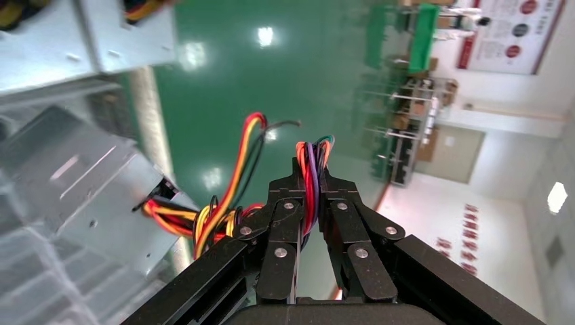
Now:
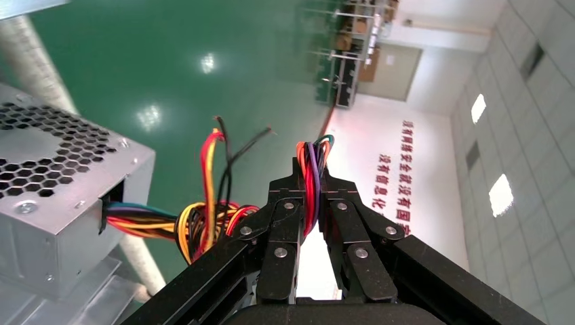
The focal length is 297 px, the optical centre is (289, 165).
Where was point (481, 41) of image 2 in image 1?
[554, 127]
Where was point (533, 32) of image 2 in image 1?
out of view
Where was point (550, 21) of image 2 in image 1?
out of view
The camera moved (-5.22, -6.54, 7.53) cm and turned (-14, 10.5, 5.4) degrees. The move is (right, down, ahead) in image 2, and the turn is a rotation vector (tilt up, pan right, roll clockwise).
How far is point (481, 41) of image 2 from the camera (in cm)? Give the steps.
Same point in image 1: (554, 127)
Lens distortion: small
Corrected for the turn = (554, 127) rotated by (14, -10.5, -5.4) degrees = (475, 38)
Parallax in x = 475 - 481 = -6 px, too small to triangulate
Estimated depth ≈ 517.1 cm
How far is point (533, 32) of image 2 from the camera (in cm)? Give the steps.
Same point in image 1: out of view, so can't triangulate
Estimated depth ≈ 401.1 cm
